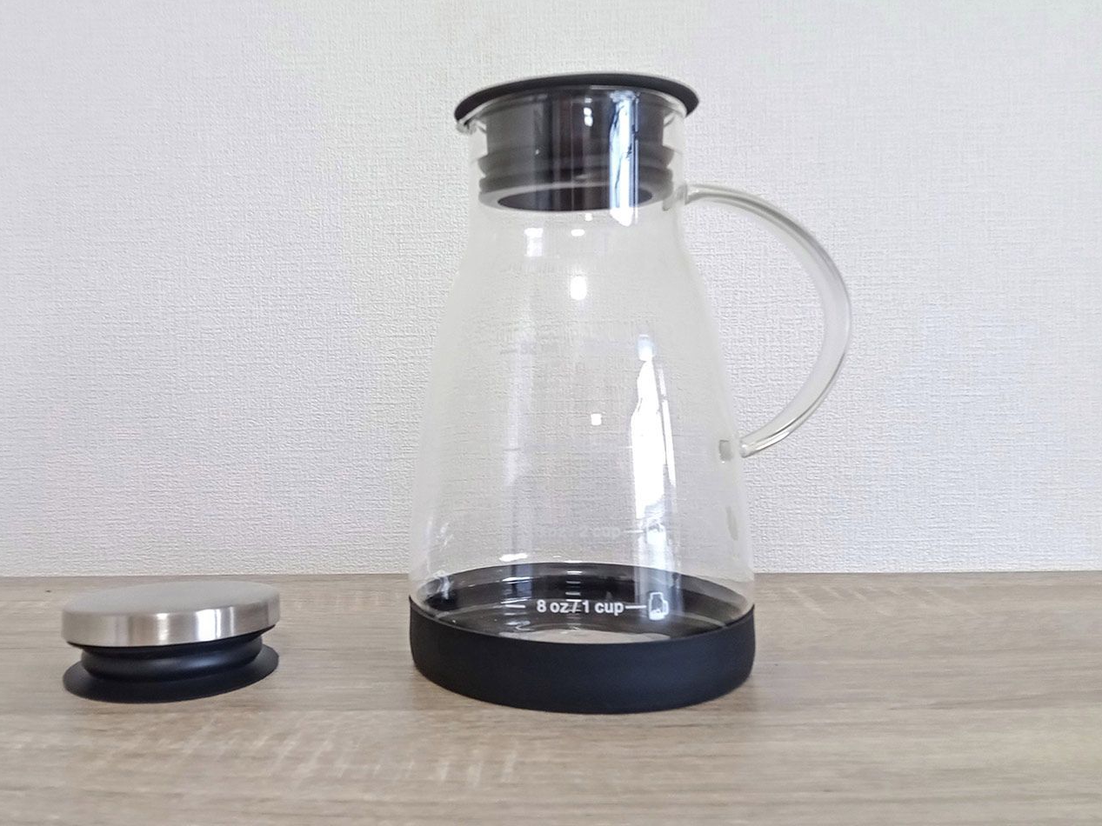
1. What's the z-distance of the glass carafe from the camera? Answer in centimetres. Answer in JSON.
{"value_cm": 46.8}
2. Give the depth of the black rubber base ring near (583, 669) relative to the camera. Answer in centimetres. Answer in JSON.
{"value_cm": 40.4}
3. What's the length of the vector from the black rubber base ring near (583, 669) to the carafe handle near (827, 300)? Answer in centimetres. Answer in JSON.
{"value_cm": 18.3}
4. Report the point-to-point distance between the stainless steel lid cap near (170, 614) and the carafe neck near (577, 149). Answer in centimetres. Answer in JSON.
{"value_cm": 23.9}
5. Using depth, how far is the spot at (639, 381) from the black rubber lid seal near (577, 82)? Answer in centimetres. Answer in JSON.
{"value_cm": 12.1}
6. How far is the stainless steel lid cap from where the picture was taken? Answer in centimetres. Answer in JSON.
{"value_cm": 43.5}
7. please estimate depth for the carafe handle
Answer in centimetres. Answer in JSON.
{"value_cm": 46.0}
